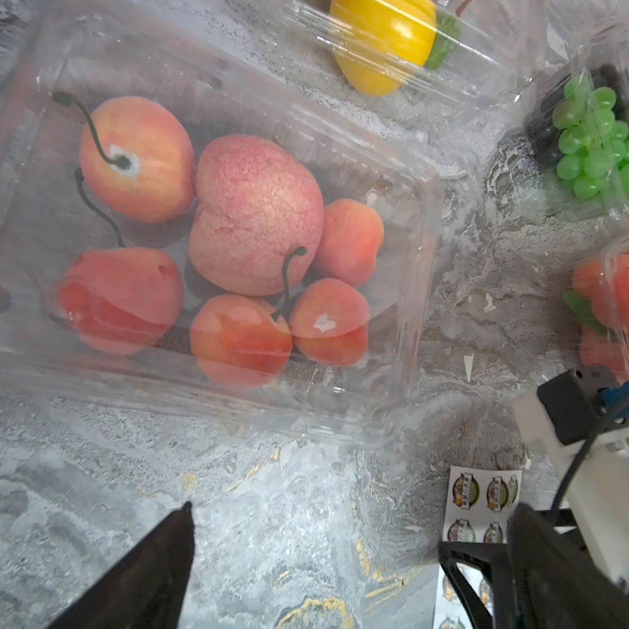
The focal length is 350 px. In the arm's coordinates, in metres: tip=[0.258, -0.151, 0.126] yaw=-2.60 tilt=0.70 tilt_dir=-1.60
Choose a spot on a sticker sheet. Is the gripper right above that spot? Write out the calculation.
Sticker sheet: pixel (483, 492)
Where the gripper would land: (266, 437)
Error right in the image ≈ 0.158 m
Error up in the image ≈ -0.050 m
Image right, in the arm's axes = (cos(yaw), sin(yaw)) = (cos(-2.60), sin(-2.60)) = (-0.857, -0.516)
Image up, in the arm's axes = (-sin(yaw), cos(yaw)) = (0.516, -0.857)
Move = error right * image right + error up * image up = 0.158 * (-0.857, -0.516) + (-0.050) * (0.516, -0.857) = (-0.161, -0.039) m
New position = tip + move = (0.258, -0.151) + (-0.161, -0.039) = (0.097, -0.190) m
Length of the move = sqrt((-0.161)^2 + (-0.039)^2) = 0.166 m
Lined up (within 0.02 m)? 0.166 >= 0.02, so no
